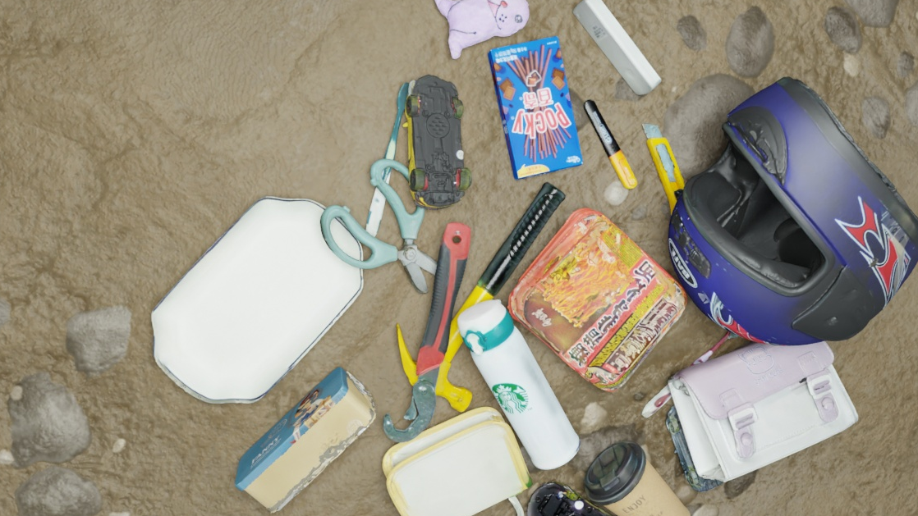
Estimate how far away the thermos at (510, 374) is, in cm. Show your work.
Edge pixels: (473, 305), (565, 464)
Actual size across the line of sight ≈ 22.0 cm
Size in the image = √((565 - 473)² + (464 - 305)²) = 184 px
Focal length ≈ 750 px
Distance from the camera = focal length × actual size / size in the image = 750 × 22.0 / 184 = 89.7 cm
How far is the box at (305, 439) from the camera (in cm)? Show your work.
Edge pixels: (249, 495), (364, 386)
Actual size across the line of sight ≈ 18.5 cm
Size in the image = √((364 - 249)² + (495 - 386)²) = 158 px
Distance from the camera = focal length × actual size / size in the image = 750 × 18.5 / 158 = 87.8 cm
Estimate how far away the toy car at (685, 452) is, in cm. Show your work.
Edge pixels: (665, 414), (713, 489)
Actual size across the line of sight ≈ 11.6 cm
Size in the image = √((713 - 665)² + (489 - 414)²) = 89 px
Distance from the camera = focal length × actual size / size in the image = 750 × 11.6 / 89 = 97.8 cm
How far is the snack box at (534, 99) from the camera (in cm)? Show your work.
Edge pixels: (522, 43), (549, 172)
Actual size across the line of sight ≈ 16.0 cm
Size in the image = √((549 - 522)² + (172 - 43)²) = 132 px
Distance from the camera = focal length × actual size / size in the image = 750 × 16.0 / 132 = 90.9 cm
